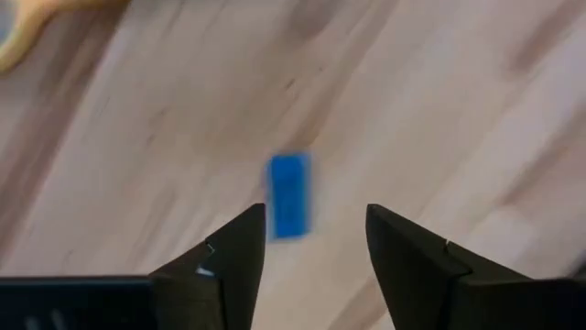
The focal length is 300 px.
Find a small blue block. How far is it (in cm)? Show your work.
Pixel: (290, 194)
Edge pixels: (267, 196), (309, 195)
Size in the image = sqrt((309 - 267)**2 + (196 - 195)**2) = 42 px
Real size ~ 2.3 cm
Depth = focal length * real size / size in the image = 300 * 2.3 / 42 = 16.4 cm
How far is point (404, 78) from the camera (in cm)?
15.1
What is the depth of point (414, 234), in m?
0.079
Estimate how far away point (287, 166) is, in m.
0.156
